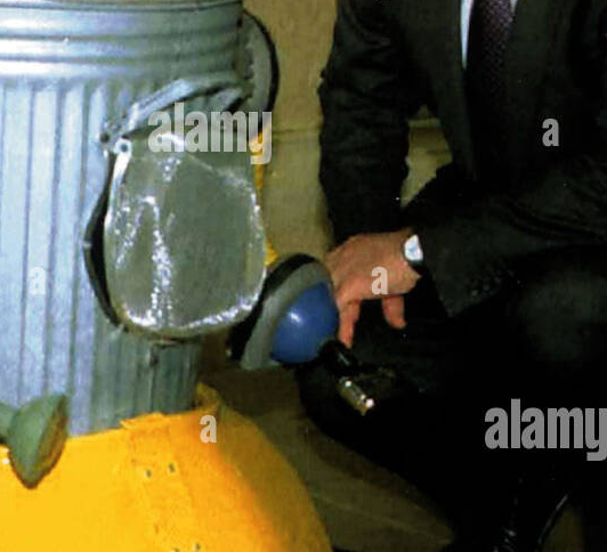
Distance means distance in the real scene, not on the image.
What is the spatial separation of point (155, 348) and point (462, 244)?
0.58 meters

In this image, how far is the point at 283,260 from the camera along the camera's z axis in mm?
3738

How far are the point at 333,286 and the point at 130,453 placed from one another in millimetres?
507

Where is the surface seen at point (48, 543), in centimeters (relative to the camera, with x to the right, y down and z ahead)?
(-36, 37, 340)

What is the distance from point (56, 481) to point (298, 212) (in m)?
2.71

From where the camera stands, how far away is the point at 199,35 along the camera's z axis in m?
3.50

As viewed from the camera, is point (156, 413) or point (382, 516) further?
point (382, 516)

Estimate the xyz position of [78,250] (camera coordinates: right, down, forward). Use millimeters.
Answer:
(-319, -36, 3433)

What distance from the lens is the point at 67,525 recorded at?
3417mm

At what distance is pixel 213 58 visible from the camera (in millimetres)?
3547

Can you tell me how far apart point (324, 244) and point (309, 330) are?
2423 mm

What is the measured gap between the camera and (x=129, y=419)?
11.7ft

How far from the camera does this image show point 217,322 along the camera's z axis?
351 centimetres

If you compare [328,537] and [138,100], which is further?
[328,537]

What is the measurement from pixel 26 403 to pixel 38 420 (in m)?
0.15

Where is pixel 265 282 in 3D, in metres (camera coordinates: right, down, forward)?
(-0.06, 0.01, 3.69)

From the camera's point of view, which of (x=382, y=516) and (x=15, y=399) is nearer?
(x=15, y=399)

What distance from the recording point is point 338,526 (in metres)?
4.57

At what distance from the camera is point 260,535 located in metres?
3.59

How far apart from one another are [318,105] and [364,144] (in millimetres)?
1997

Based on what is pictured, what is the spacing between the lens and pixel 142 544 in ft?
11.3
